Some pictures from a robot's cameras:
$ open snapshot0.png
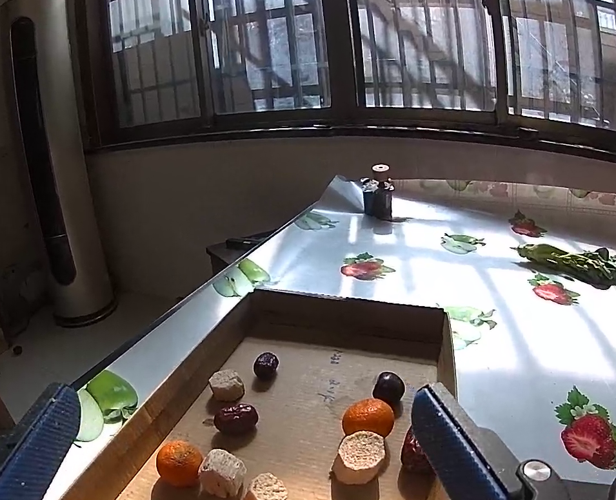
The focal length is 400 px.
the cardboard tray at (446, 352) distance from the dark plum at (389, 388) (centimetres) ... 6
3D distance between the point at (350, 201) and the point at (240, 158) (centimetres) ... 89
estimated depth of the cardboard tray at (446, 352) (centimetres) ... 32
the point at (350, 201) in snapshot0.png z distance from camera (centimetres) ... 79
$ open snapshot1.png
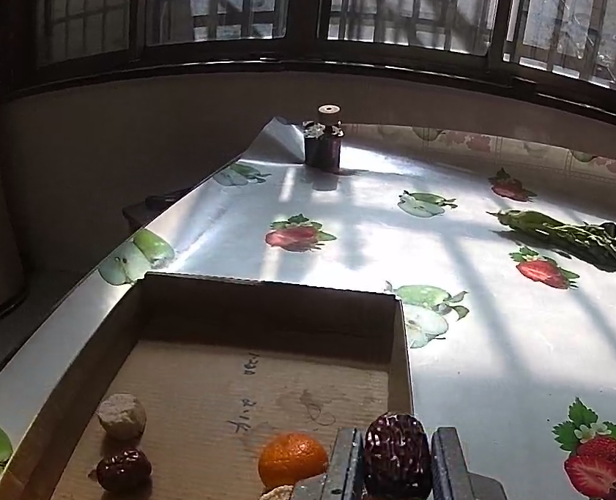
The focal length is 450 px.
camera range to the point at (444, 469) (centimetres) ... 9
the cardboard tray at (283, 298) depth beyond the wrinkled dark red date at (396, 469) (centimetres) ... 22
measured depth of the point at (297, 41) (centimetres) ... 140
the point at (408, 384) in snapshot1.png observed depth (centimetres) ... 24
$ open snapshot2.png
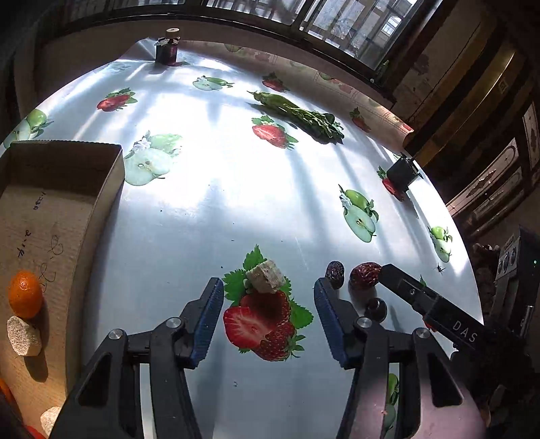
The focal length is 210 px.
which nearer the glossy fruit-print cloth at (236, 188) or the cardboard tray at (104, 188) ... cardboard tray
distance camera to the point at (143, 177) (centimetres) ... 17
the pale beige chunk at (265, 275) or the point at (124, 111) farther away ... point at (124, 111)
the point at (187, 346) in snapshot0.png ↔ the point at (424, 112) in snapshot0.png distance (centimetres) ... 135
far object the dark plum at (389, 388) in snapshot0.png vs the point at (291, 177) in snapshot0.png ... point at (291, 177) in snapshot0.png
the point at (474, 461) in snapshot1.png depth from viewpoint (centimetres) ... 23
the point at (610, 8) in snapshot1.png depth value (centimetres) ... 108
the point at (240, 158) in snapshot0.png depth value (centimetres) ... 156
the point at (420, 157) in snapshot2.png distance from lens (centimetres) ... 104
